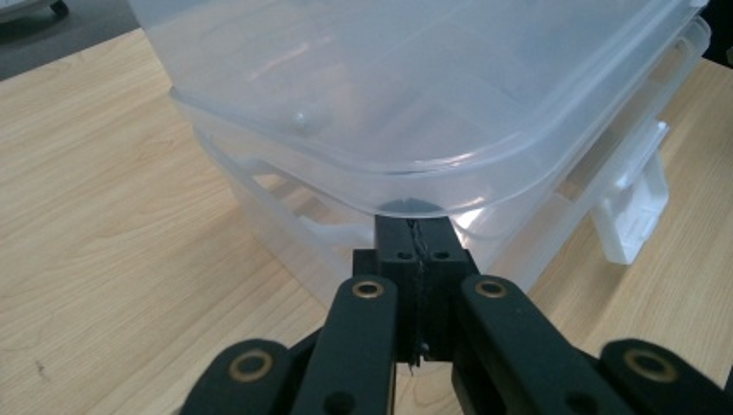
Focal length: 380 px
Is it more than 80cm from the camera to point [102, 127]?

no

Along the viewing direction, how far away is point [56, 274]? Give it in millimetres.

Roughly 252mm.

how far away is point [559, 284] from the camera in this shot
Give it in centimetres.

Close to 25.7cm.

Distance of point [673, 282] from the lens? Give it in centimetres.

Estimated at 25.8cm.

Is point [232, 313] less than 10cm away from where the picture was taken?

no

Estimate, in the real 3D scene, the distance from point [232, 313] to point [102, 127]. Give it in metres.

Estimated: 0.223m.

